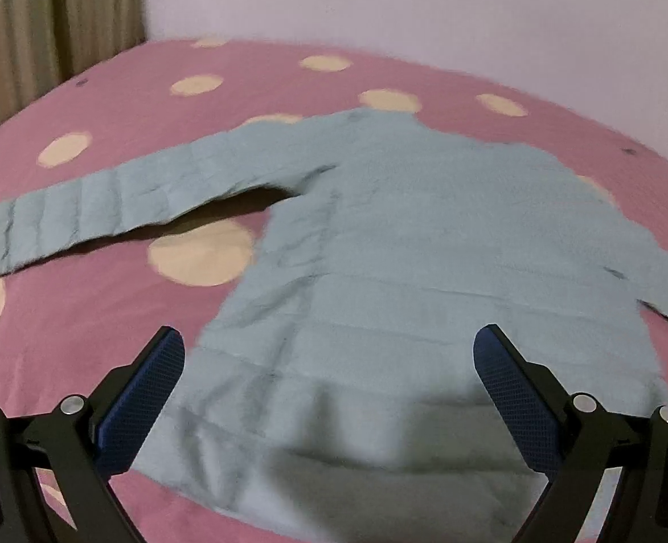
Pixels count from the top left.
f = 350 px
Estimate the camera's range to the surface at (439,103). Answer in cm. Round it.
61
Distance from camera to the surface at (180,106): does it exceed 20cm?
yes
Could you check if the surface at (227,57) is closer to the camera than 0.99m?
yes
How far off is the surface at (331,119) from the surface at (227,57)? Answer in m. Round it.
0.45
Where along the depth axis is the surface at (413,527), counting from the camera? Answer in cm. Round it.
16
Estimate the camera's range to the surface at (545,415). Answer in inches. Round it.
3
